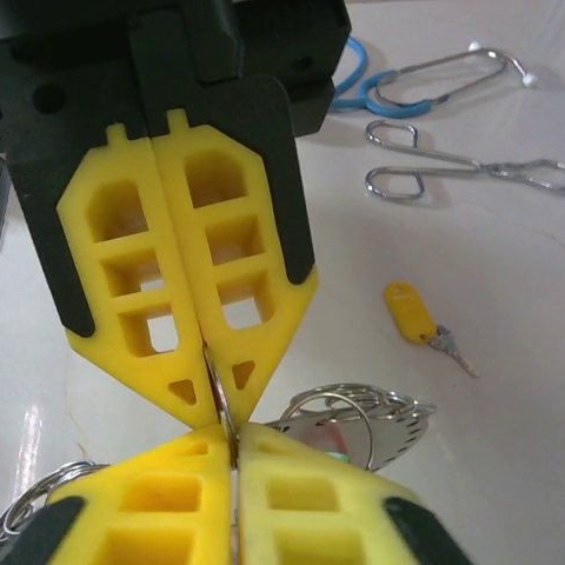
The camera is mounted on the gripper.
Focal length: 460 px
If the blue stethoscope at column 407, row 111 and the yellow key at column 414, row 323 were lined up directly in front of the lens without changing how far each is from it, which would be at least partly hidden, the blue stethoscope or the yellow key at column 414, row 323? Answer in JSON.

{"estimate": "the blue stethoscope"}

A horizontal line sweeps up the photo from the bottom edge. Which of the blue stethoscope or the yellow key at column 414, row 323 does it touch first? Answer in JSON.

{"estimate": "the yellow key"}

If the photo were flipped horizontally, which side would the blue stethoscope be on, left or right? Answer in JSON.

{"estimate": "left"}

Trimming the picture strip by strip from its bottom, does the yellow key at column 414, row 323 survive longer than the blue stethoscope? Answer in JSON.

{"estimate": "no"}

